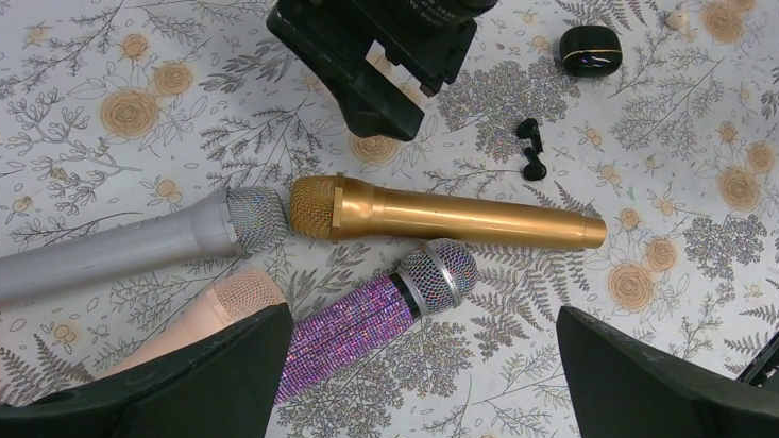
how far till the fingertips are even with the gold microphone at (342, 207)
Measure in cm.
13.8 centimeters

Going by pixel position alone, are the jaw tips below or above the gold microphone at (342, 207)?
below

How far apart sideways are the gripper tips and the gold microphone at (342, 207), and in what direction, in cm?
5.4 centimeters left

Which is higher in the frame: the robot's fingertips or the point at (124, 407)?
the robot's fingertips

